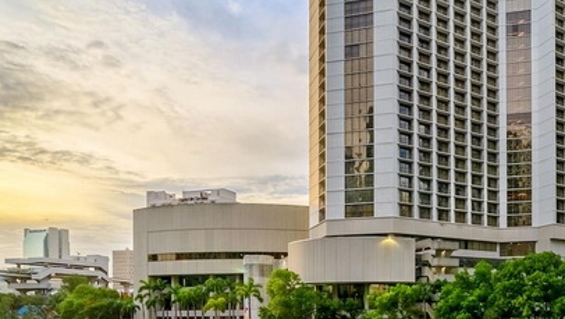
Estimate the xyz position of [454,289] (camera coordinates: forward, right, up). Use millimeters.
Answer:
(78242, 18381, -13825)

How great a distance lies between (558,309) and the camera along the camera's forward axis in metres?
70.3

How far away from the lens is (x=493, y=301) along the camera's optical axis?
74.0 m

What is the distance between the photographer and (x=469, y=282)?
78.8 m

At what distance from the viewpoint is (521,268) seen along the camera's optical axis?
241ft

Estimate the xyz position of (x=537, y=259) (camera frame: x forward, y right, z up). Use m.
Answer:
(73.40, 25.55, -9.99)

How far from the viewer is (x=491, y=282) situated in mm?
76472

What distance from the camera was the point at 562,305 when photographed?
70.1 metres

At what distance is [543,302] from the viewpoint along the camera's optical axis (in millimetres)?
72545

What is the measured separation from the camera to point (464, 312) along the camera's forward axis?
7493 centimetres

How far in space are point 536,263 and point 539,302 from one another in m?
3.79

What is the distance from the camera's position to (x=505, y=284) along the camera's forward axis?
239 ft

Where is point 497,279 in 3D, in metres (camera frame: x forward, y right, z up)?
(75.98, 22.29, -12.38)
